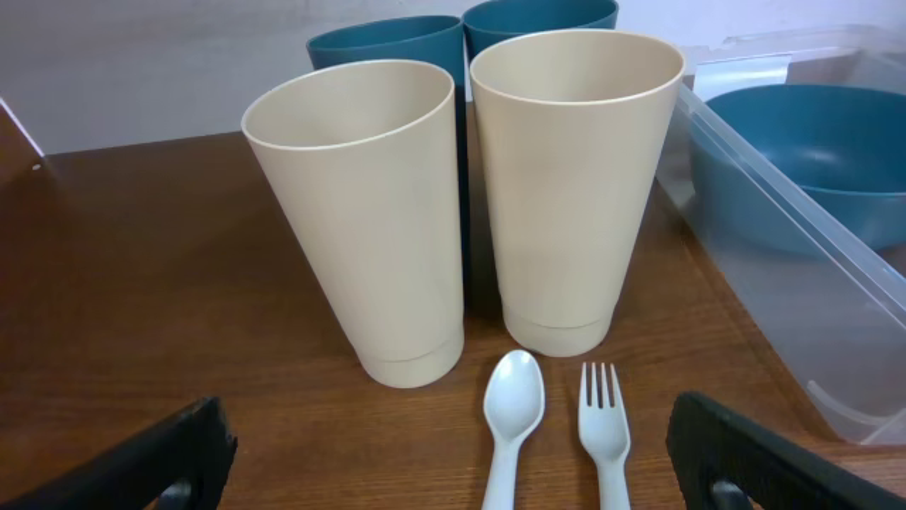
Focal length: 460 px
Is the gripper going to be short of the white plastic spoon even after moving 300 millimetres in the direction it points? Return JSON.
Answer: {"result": false}
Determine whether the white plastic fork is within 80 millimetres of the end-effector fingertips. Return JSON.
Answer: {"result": false}
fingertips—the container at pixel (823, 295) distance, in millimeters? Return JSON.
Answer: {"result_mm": 197}
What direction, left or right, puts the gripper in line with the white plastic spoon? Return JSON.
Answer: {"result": "right"}
